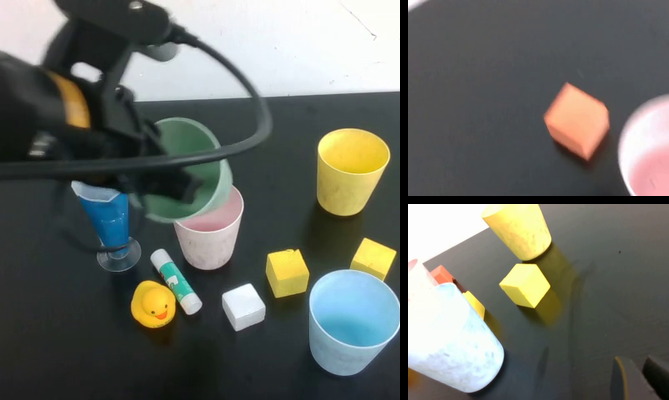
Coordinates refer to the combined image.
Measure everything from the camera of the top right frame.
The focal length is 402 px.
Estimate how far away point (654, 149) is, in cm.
32.4
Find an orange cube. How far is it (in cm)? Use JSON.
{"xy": [576, 119], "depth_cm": 31.1}
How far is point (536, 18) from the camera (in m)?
0.41
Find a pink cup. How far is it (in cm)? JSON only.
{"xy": [668, 167], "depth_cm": 32.3}
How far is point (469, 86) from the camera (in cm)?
38.3
